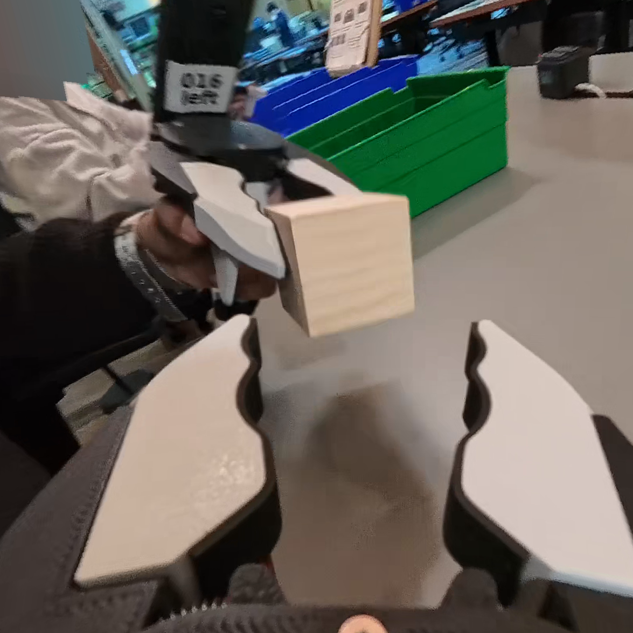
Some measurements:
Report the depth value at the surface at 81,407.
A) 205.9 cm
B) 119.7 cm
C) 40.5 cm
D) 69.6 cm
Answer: A) 205.9 cm
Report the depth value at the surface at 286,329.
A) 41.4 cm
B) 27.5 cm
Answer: A) 41.4 cm
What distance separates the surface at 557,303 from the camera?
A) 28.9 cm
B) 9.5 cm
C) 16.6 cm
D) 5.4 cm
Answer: A) 28.9 cm
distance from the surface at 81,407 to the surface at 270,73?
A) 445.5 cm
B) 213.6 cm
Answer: A) 445.5 cm
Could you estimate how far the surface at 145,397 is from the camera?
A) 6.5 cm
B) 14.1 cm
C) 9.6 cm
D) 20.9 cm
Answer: C) 9.6 cm
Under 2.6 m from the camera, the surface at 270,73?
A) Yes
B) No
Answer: B) No
